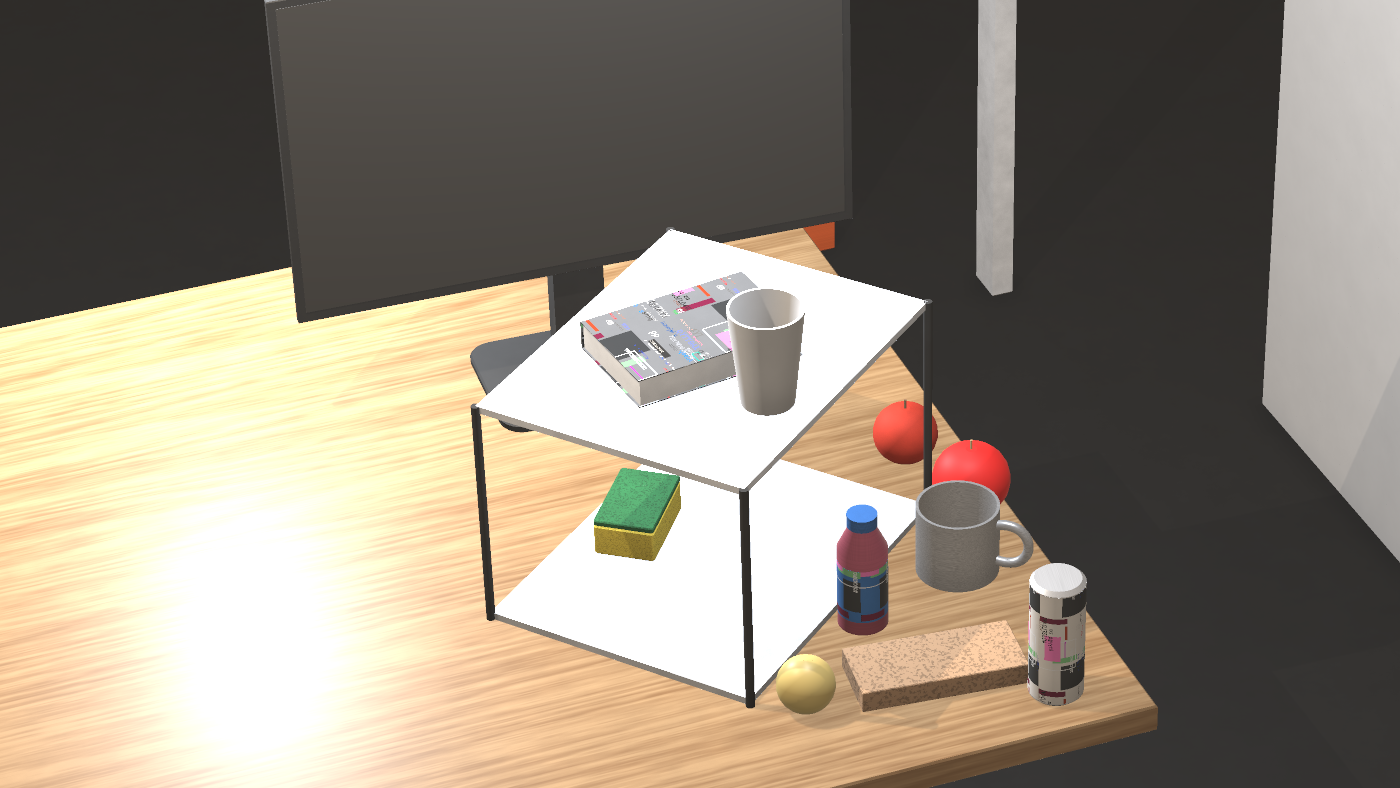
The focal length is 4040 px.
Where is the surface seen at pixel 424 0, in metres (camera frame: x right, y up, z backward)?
(-0.273, 0.390, -3.998)

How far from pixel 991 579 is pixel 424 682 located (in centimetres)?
56.8

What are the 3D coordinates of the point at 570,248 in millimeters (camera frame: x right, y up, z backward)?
(-135, 152, -4205)

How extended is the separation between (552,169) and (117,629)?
25.71 inches

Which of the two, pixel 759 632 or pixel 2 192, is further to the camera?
pixel 2 192

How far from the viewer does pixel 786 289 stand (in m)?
3.962

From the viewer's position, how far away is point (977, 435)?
5.658 metres

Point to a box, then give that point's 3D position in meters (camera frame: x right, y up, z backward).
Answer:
[935, 665], at (0.223, -0.257, -3.826)

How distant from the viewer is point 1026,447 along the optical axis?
5630 mm

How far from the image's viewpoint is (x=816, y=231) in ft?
19.855

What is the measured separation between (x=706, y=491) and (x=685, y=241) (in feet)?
0.851

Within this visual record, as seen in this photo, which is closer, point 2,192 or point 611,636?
point 611,636

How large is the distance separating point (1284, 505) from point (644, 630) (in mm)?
1799

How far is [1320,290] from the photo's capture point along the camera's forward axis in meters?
5.428

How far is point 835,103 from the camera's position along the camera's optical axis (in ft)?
13.807

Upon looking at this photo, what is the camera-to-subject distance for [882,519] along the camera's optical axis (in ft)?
13.293

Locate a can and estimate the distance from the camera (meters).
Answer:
(1056, 634), 3.753 meters

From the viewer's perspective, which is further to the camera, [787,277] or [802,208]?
[802,208]

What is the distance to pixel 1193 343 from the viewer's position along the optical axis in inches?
229.77
